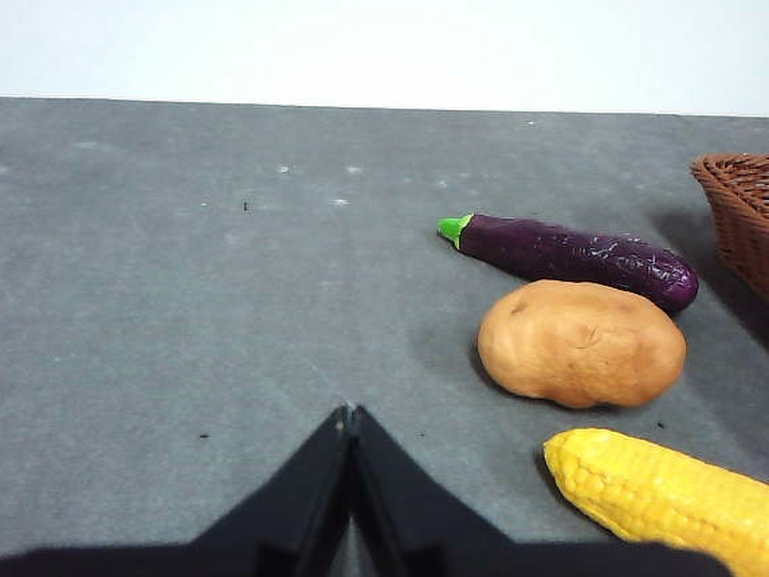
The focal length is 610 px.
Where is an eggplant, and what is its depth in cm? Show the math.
Pixel: (532, 248)
Edges: (439, 225), (697, 285)
Apparent size = √((697 − 439)² + (285 − 225)²) = 265 px
Actual size ≈ 17.0 cm
Distance from the camera = focal length × actual size / apparent size = 610 × 17.0 / 265 = 39.1 cm
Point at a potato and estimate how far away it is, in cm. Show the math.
Pixel: (579, 345)
Edges: (566, 406), (597, 285)
Apparent size = √((597 − 566)² + (406 − 285)²) = 125 px
Actual size ≈ 6.1 cm
Distance from the camera = focal length × actual size / apparent size = 610 × 6.1 / 125 = 29.8 cm
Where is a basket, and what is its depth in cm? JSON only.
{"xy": [744, 171], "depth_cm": 44.7}
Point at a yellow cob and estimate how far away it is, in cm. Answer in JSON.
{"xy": [651, 493], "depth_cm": 22.4}
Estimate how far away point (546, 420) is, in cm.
29.8
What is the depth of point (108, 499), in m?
0.245
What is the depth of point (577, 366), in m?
0.280
